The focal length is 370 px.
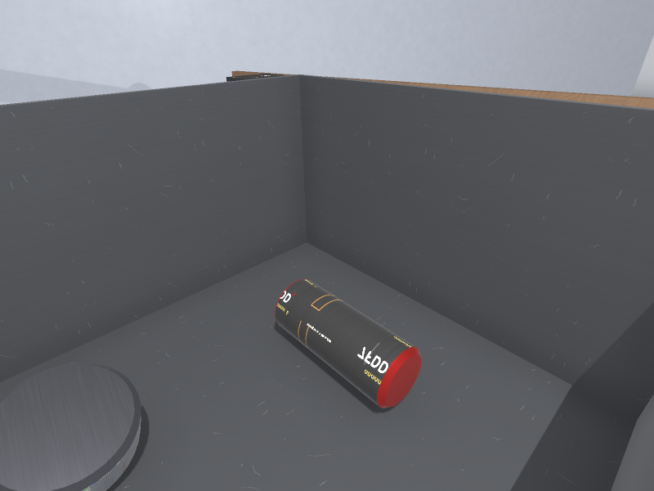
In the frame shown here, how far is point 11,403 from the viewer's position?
0.226m

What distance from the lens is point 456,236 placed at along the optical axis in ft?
1.121

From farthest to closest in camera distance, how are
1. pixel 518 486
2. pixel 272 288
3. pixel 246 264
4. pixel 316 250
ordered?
pixel 316 250
pixel 246 264
pixel 272 288
pixel 518 486

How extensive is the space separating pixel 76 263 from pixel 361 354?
262 millimetres

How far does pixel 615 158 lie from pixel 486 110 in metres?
0.092

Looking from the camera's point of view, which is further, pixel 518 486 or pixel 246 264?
pixel 246 264

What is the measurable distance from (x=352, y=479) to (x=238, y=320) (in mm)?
193

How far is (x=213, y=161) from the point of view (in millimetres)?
384

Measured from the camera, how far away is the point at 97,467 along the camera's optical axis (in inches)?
8.54

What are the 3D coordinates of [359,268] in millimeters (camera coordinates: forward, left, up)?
(462, -40, -29)

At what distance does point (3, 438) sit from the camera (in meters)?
0.213

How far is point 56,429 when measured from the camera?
0.736 feet

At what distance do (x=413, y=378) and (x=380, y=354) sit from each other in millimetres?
43

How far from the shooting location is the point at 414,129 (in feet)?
1.096

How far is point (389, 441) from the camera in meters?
0.270

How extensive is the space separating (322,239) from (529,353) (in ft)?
0.889

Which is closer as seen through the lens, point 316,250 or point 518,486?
point 518,486

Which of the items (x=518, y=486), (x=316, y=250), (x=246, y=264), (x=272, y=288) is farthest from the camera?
(x=316, y=250)

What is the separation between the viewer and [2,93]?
211.3 cm

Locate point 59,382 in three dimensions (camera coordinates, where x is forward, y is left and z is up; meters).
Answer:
(0.244, 0.176, -0.090)

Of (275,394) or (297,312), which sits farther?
(297,312)

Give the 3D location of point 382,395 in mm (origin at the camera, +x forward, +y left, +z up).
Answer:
(269, -41, -109)

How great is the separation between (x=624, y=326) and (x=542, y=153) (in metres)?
0.138
